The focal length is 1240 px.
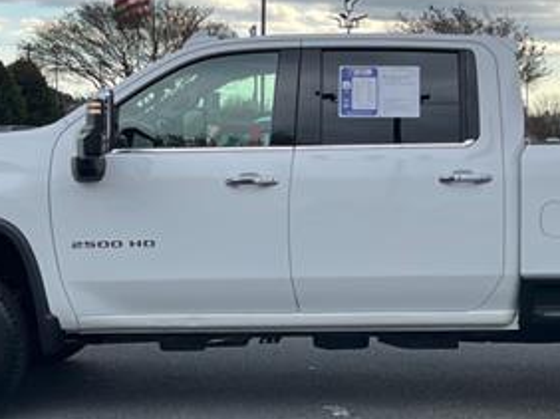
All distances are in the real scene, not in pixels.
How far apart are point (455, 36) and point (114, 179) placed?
1.91 meters

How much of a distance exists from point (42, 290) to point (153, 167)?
2.80 feet

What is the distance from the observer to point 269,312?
6.38 meters

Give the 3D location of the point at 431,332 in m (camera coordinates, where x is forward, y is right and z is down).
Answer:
(6.36, 0.78, 0.64)

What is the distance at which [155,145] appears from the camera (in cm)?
644

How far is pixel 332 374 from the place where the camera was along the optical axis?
7.72m

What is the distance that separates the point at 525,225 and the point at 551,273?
277 mm

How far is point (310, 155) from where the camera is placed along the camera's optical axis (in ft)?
20.7

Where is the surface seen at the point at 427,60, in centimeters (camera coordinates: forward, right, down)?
(645, 77, -77)

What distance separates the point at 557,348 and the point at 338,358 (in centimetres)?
156

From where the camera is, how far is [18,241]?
638 cm

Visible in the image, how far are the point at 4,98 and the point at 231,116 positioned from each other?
49.5m

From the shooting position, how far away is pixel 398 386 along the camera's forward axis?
290 inches

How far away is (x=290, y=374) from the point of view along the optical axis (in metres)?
7.73

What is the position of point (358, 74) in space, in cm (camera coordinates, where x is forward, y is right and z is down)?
(642, 41, -69)

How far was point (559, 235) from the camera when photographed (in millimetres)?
6179

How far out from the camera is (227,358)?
27.2ft

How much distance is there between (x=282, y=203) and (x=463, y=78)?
3.75 ft
